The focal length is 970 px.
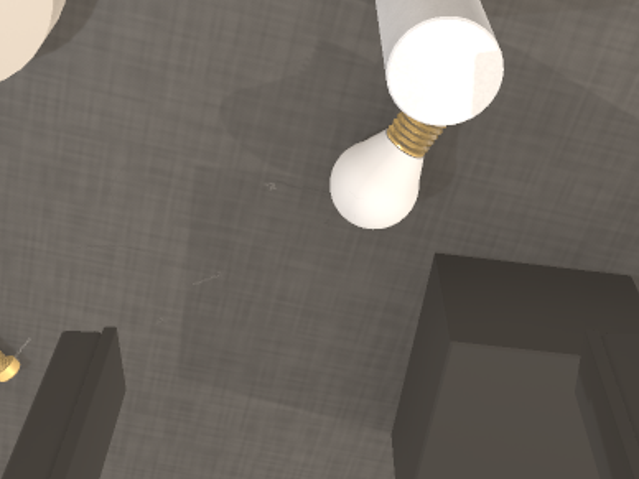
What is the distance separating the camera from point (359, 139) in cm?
30.4

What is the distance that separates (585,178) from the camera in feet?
1.022

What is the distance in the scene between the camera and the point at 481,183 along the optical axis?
1.026 ft

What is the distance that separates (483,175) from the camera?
311 mm

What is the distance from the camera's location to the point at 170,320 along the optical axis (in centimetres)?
34.2

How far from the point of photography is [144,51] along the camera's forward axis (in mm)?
289

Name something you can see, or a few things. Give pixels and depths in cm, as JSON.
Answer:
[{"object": "box", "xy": [508, 402], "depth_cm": 29.8}, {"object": "bulb", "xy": [382, 173], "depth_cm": 28.4}, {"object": "cylinder", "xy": [433, 32], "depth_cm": 21.3}]
